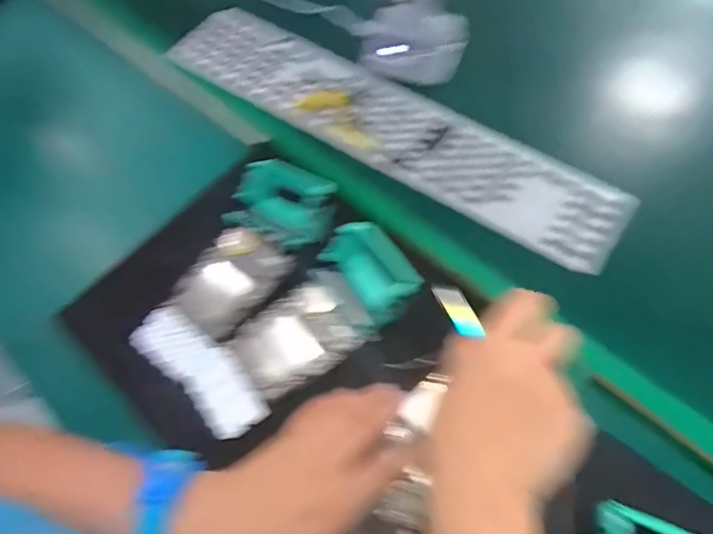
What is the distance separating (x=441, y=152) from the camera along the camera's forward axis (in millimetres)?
453

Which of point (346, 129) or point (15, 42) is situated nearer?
point (346, 129)

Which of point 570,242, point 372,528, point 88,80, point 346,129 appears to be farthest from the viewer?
point 88,80

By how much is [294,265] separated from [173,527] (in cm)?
20.1

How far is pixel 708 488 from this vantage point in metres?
0.326

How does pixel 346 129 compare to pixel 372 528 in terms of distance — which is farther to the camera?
pixel 346 129

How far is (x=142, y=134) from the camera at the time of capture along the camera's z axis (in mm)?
649

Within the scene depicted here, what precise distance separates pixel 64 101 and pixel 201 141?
0.169 m

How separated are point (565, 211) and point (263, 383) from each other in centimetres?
29.4

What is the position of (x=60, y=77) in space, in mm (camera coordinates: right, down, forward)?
(-361, -232, 579)

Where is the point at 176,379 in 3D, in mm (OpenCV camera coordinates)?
(-141, 88, 369)

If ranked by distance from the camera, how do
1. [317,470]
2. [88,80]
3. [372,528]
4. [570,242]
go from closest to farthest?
[317,470], [372,528], [570,242], [88,80]

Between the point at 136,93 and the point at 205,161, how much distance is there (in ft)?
0.457

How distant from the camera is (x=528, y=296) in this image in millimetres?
296

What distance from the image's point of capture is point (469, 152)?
45.0 centimetres

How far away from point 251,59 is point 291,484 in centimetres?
43.5

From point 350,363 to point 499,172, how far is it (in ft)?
0.733

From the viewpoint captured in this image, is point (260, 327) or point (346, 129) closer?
point (260, 327)

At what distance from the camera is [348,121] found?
0.475 metres

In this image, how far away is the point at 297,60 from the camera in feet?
1.682

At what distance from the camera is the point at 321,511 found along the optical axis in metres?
0.283

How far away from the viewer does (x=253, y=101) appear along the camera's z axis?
0.495 metres

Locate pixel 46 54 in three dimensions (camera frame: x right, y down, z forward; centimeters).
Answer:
(-38.0, -26.0, 58.1)
